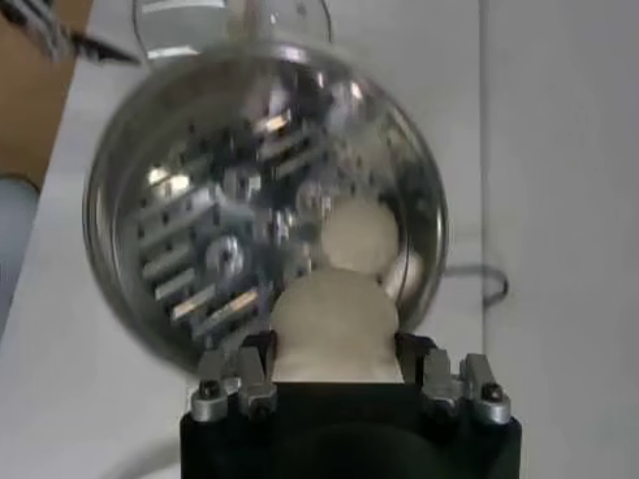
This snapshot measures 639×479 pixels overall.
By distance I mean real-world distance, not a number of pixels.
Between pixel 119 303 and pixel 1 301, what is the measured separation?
33.12 inches

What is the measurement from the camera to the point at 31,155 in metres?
1.210

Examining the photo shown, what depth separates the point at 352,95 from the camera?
1.317 feet

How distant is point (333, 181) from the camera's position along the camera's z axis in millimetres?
427

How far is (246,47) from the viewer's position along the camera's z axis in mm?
379

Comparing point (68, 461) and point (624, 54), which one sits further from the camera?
point (624, 54)

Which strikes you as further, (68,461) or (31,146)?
(31,146)

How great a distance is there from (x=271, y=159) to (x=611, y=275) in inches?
14.51

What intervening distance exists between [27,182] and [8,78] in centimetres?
44.8

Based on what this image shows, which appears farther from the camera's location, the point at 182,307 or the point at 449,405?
the point at 182,307

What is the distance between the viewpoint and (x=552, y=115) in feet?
1.845

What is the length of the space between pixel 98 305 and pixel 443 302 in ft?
1.447

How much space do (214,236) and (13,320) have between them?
275mm

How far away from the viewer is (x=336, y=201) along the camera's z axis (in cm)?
41.7

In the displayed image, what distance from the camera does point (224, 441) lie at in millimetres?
135

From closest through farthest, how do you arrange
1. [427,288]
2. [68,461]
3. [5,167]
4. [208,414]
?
[208,414] < [427,288] < [68,461] < [5,167]

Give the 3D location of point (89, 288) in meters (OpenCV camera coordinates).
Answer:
(-0.268, 0.057, 0.497)

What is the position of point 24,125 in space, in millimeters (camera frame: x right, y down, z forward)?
(-850, -327, 1226)

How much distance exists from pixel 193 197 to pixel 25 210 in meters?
0.819

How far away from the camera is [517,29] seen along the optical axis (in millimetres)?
664

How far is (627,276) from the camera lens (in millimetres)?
430

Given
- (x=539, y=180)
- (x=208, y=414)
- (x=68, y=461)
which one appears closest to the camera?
(x=208, y=414)

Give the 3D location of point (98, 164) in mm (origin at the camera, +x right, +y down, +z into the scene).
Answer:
(-165, -56, 319)
